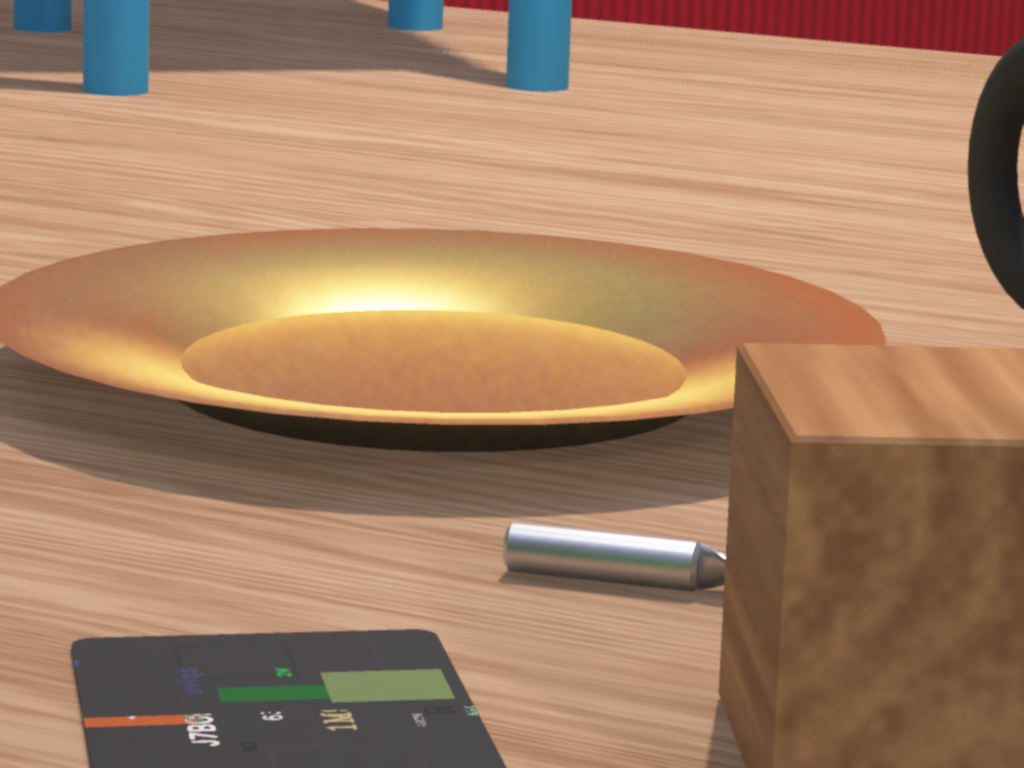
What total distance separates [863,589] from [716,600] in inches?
4.07

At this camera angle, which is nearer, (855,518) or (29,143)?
(855,518)

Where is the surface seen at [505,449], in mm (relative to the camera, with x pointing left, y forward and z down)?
(1, 571, 12)

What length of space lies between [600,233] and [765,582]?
0.388 meters

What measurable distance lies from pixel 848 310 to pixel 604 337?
2.03 inches

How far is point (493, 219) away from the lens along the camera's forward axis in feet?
2.613

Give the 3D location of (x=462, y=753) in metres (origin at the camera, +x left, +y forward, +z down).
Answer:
(0.007, 0.416, 0.049)

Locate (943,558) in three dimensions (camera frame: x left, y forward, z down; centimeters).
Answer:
(-5.3, 38.6, 2.2)

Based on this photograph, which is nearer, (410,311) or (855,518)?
(855,518)

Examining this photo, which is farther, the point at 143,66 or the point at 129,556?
the point at 143,66

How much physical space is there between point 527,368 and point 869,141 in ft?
1.137

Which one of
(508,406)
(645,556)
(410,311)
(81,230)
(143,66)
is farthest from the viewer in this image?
(143,66)

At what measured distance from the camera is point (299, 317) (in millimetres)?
658

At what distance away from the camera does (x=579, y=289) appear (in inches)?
26.45

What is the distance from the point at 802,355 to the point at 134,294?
0.248 meters

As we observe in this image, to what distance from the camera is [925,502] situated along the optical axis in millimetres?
384

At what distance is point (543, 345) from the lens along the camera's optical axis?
2.100 feet

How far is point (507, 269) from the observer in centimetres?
68.2

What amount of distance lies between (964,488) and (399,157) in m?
0.514

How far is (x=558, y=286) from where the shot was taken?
67.4 centimetres

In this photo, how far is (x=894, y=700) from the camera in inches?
15.34

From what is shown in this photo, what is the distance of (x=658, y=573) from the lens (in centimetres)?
48.9

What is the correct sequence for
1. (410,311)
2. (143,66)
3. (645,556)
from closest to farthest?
(645,556) < (410,311) < (143,66)
